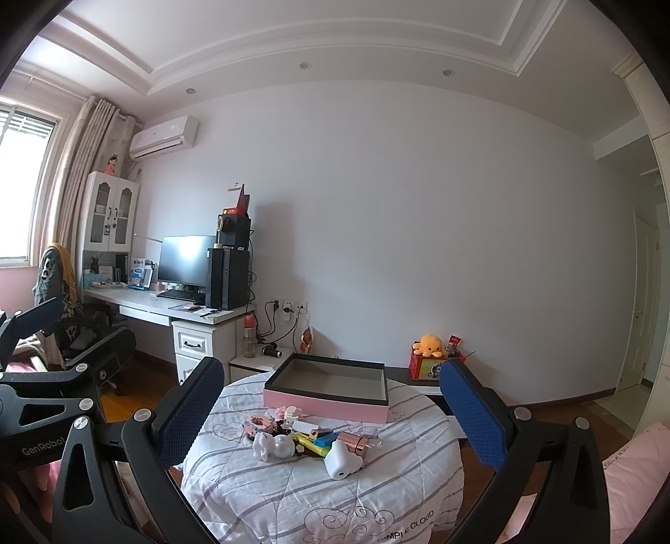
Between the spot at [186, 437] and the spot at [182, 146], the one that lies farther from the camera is the spot at [182, 146].
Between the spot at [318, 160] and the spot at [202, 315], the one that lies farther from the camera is the spot at [318, 160].
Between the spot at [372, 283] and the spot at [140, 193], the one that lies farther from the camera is the spot at [140, 193].
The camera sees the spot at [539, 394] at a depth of 1.5 metres.
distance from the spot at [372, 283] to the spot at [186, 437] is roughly 1.6 metres
